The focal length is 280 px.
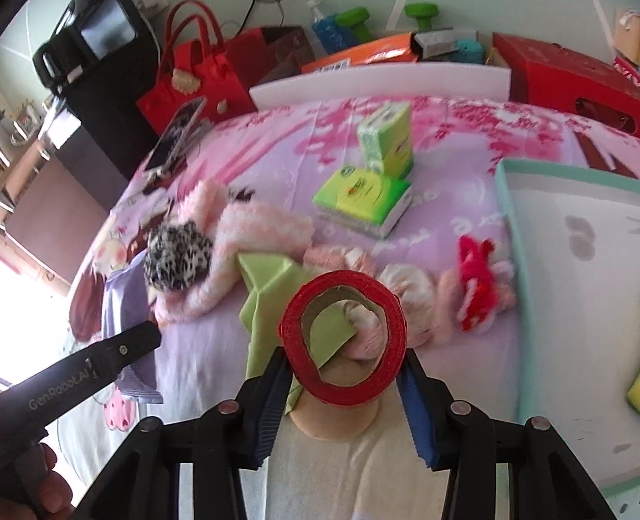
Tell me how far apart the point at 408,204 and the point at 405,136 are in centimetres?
5.7

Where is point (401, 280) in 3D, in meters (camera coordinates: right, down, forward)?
(0.045, 0.011, 0.151)

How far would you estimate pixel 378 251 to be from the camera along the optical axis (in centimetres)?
19.6

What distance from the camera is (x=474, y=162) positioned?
218 millimetres

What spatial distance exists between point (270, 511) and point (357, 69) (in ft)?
1.600

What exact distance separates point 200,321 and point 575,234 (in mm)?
304

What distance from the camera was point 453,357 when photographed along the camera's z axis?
13.9 cm

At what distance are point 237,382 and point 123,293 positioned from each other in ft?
0.314

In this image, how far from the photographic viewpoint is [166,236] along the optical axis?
19.3 cm

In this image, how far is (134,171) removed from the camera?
21.64 inches

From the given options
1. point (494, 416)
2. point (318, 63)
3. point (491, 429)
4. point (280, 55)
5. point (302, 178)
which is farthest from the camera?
point (280, 55)

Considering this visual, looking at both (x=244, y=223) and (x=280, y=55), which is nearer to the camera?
(x=244, y=223)

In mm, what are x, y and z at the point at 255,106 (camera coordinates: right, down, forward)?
(-118, -274, 440)

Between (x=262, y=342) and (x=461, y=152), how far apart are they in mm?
238

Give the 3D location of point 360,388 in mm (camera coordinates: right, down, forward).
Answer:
(14, 47, 95)

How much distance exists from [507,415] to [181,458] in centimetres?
15.4

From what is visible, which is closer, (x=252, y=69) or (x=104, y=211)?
(x=252, y=69)

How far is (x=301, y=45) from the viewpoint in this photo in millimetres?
532

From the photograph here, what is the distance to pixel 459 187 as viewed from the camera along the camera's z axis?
207 mm

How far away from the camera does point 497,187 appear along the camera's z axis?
19.1cm

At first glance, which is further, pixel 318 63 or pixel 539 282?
pixel 318 63

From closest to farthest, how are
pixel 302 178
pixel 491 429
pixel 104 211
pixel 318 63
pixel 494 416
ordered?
pixel 491 429 → pixel 494 416 → pixel 302 178 → pixel 318 63 → pixel 104 211

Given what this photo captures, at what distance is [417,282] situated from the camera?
0.488 ft
